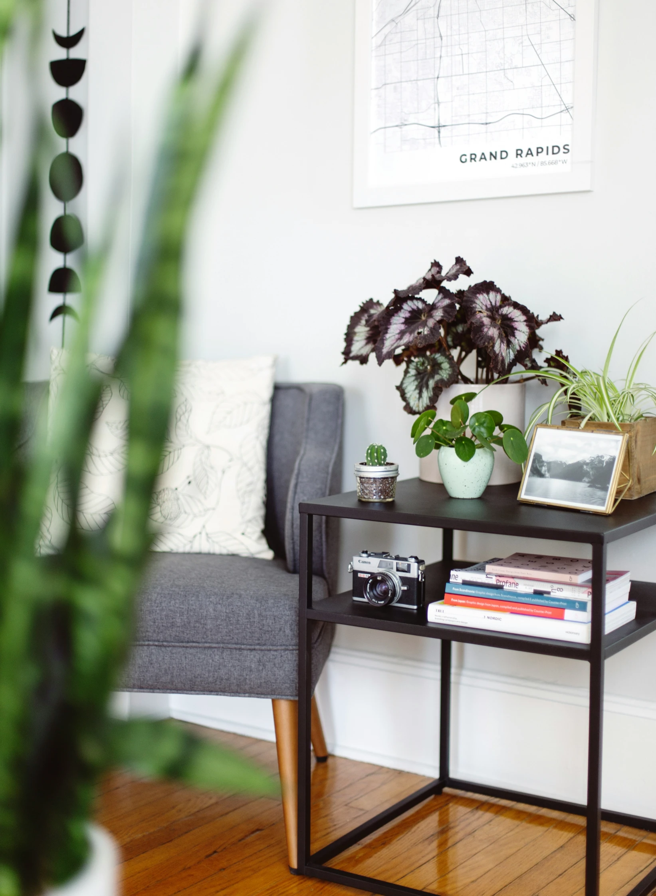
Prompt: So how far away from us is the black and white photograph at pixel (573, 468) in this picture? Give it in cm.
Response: about 216.3 cm

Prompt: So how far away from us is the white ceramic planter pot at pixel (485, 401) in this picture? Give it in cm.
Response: about 230.2 cm

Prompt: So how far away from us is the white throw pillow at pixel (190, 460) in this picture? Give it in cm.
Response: about 252.5 cm

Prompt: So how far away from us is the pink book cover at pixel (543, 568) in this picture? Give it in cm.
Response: about 212.0 cm

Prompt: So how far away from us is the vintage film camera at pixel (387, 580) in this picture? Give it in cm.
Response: about 220.3 cm

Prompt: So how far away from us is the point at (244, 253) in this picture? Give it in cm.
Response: about 282.4 cm

